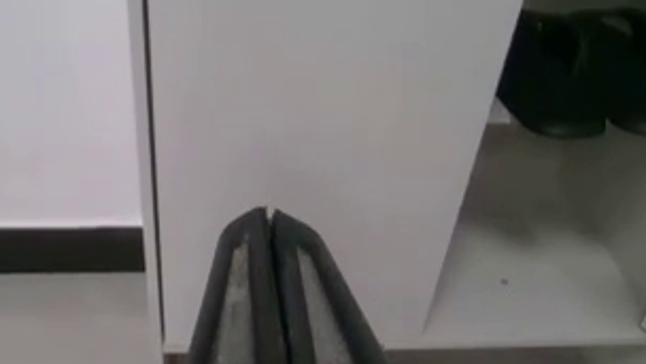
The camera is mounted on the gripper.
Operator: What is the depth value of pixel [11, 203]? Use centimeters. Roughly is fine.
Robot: About 72 cm
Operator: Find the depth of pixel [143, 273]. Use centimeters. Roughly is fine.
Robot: About 79 cm
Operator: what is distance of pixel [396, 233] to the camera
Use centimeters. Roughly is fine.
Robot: About 53 cm
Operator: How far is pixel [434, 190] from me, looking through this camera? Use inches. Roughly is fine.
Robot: About 20 in
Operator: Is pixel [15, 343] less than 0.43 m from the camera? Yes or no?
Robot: No
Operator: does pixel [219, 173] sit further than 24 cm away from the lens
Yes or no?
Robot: Yes
